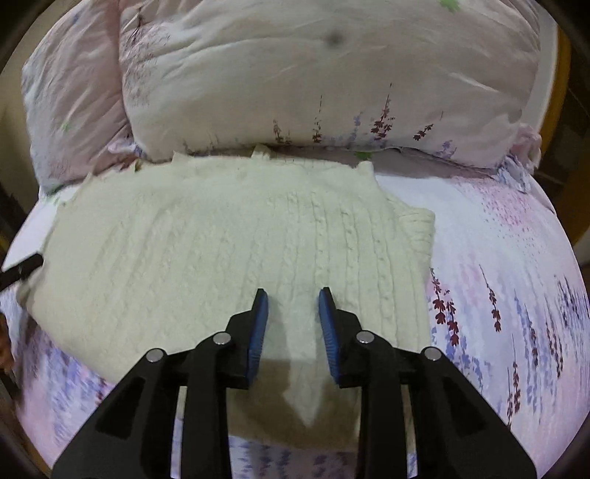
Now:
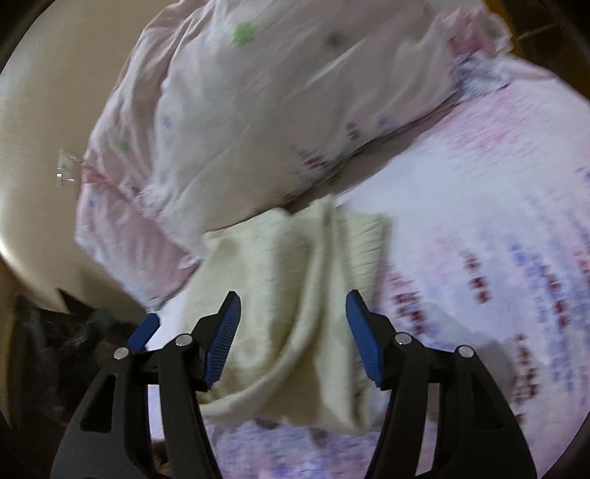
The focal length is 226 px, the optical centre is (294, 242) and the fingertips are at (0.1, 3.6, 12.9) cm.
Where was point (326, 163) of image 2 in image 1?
[382, 136]
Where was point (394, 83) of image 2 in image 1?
[480, 130]
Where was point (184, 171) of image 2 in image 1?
[243, 26]
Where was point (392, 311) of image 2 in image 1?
[430, 314]
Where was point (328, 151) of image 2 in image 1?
[396, 129]
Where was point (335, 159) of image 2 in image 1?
[388, 139]
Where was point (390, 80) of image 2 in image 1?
[482, 126]
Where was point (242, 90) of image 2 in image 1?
[410, 23]
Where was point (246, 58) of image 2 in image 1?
[436, 14]
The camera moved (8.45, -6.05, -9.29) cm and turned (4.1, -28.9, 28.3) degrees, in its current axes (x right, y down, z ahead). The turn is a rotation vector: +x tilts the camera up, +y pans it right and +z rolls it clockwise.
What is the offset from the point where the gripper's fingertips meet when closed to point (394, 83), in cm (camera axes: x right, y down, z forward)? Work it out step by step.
In image 1: (480, 130)
Lens distortion: too large to triangulate
Depth ≈ 16.5 cm
Right of the camera ≈ 9.8 cm
Down from the camera ≈ -15.6 cm
From the fingertips = (right, down, depth) - fingertips = (9.8, -15.6, 16.5) - (0.1, 3.6, 12.9) = (9.7, -19.2, 3.6) cm
Between the fingers? no
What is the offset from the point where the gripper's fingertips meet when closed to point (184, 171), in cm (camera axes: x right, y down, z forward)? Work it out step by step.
In image 1: (243, 26)
Lens distortion: too large to triangulate
Depth ≈ 24.6 cm
Right of the camera ≈ -13.6 cm
Down from the camera ≈ -8.8 cm
From the fingertips = (right, down, depth) - fingertips = (-13.6, -8.8, 24.6) - (0.1, 3.6, 12.9) = (-13.7, -12.4, 11.7) cm
Between the fingers? no
